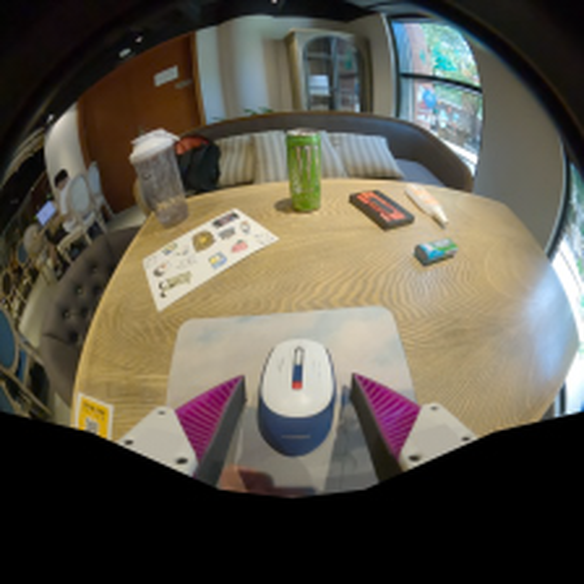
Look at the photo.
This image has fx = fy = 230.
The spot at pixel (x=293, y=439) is 0.032 meters above the table.
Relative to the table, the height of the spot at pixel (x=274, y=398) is 0.045 meters.
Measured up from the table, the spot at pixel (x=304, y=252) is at 0.000 meters.
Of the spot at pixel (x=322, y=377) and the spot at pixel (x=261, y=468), the spot at pixel (x=261, y=468) is lower.
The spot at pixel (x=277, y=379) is 0.042 meters above the table.
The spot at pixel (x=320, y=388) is 0.042 meters above the table.
